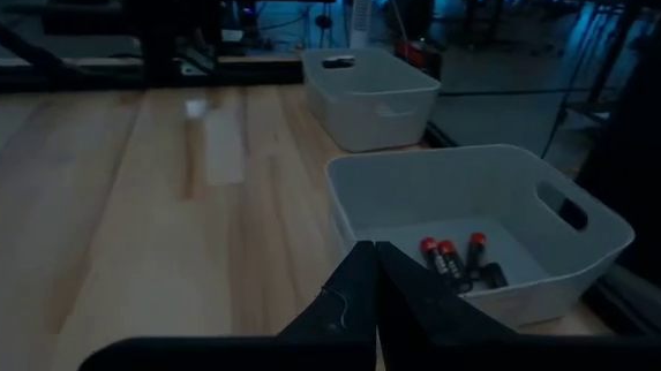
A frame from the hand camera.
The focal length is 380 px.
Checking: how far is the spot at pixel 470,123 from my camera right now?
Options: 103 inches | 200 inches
103 inches
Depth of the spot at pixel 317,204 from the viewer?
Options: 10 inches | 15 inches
15 inches
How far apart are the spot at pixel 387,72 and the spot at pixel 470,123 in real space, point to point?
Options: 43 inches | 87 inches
87 inches
